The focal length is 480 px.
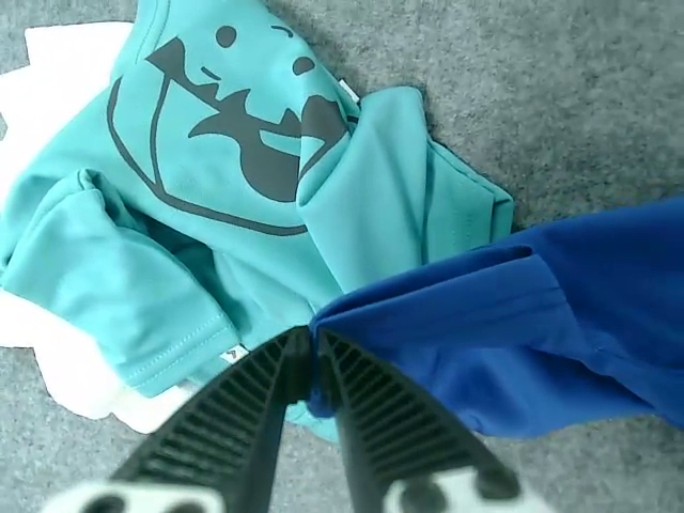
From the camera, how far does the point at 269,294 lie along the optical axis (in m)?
0.216

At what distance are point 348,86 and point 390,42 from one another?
28 millimetres

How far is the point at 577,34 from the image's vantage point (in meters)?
0.215

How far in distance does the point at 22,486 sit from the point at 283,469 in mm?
161

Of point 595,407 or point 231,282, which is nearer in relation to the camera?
point 595,407

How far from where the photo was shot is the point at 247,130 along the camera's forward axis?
212mm

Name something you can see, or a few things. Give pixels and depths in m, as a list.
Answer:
- white shirt (64,64): 0.255 m
- teal shirt (161,214): 0.198 m

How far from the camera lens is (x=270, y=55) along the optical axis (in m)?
0.213

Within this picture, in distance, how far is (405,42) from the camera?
0.231 m

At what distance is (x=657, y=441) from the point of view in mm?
213

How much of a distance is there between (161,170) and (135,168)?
0.010 metres

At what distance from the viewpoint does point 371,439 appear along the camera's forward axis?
0.091 m

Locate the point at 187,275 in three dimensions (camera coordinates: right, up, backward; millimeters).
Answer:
(-67, -8, -212)

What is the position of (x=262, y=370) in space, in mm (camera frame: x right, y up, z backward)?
(-18, -25, -109)

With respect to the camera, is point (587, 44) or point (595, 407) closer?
point (595, 407)

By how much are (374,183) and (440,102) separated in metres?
0.060

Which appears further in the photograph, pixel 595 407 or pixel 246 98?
pixel 246 98

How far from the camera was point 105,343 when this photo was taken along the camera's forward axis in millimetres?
217
